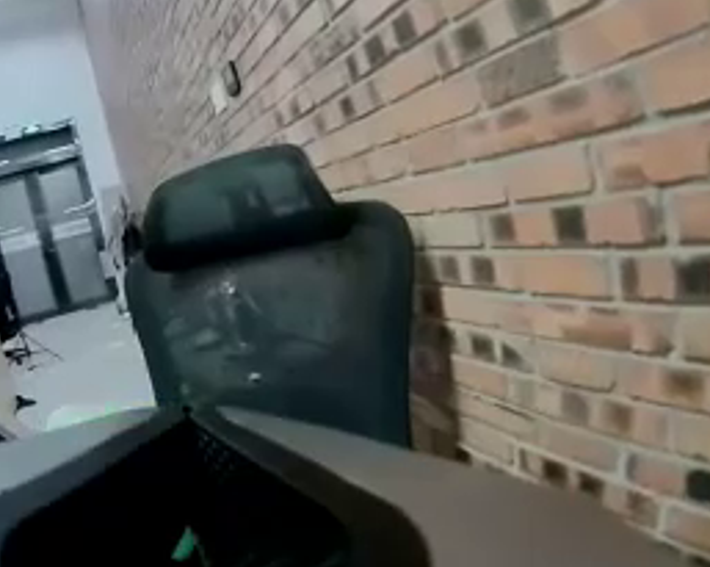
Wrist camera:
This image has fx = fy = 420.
(1) Which is closer: the spot at pixel column 53, row 62, the spot at pixel column 451, row 42? Tell me briefly.
Solution: The spot at pixel column 451, row 42.
(2) What's the distance from my viewpoint to the spot at pixel column 42, row 250? A rough figure will do. Answer in a sentence.
Solution: I'd say 4.5m.
(3) Tell me if the spot at pixel column 98, row 269 is nearer to the camera than 2m.
Solution: No
(4) Is the spot at pixel column 75, row 230 at less than 3.2m from the camera?
Solution: No
(5) I want to know how far the spot at pixel column 291, row 222 is from the camera. A rough figure will do. Tell me briefly.
Solution: Somewhere near 0.6m.
(6) Please report the distance between the lens and the spot at pixel column 371, row 327. A rough figure will do. Tell me briefly.
Solution: About 0.7m.
